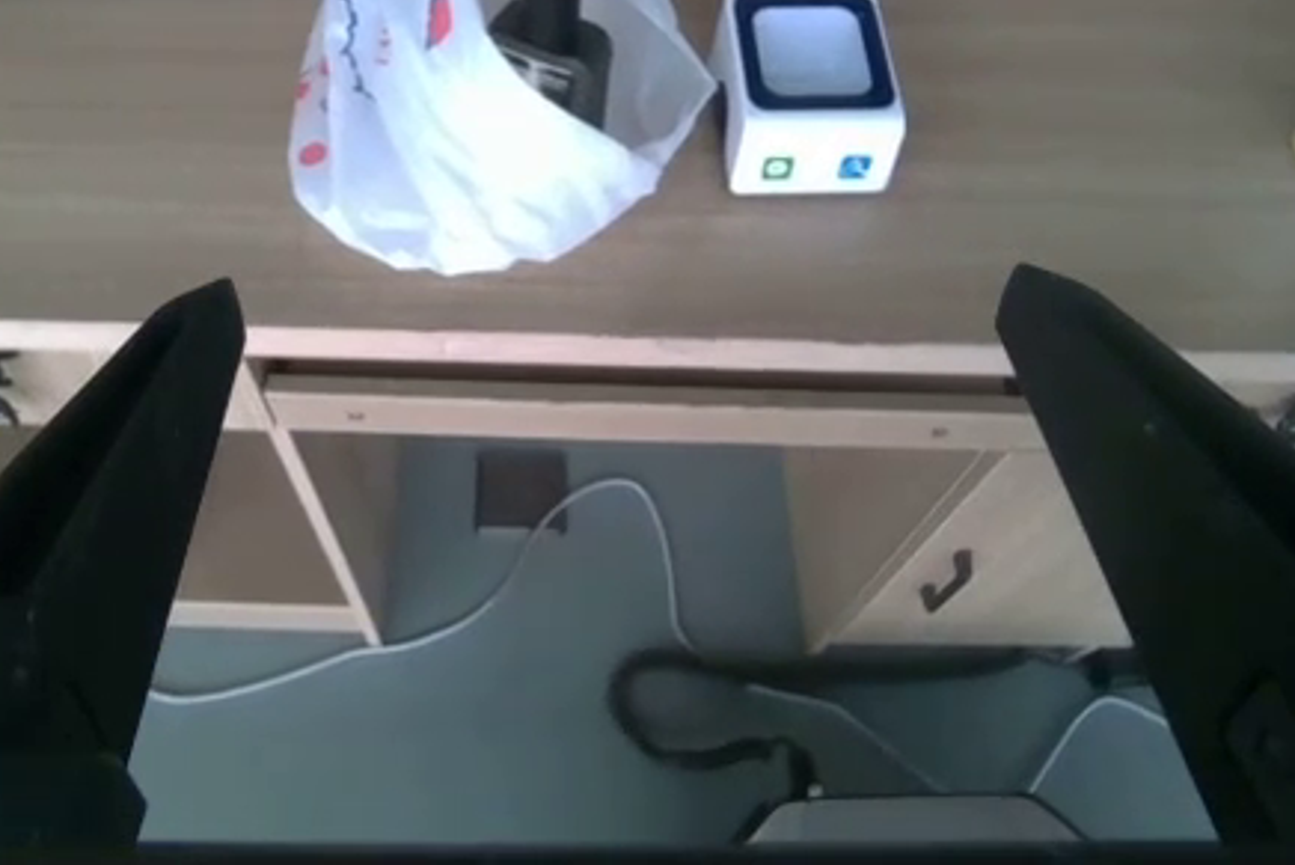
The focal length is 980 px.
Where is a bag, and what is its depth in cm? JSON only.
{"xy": [455, 179], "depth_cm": 48.3}
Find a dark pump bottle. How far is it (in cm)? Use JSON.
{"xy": [556, 46], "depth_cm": 49.4}
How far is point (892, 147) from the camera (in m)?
0.547
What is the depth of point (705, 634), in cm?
114.3
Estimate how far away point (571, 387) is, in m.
0.596
